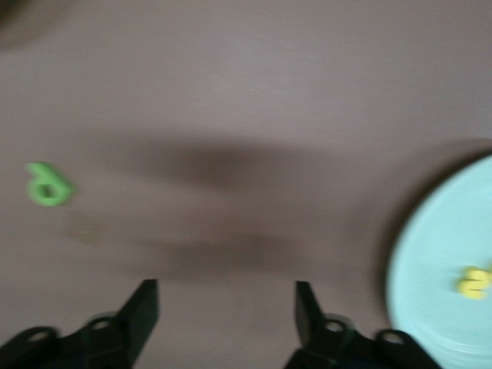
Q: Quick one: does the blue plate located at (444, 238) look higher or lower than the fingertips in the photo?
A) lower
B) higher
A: B
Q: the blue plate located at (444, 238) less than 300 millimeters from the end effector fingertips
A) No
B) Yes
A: B
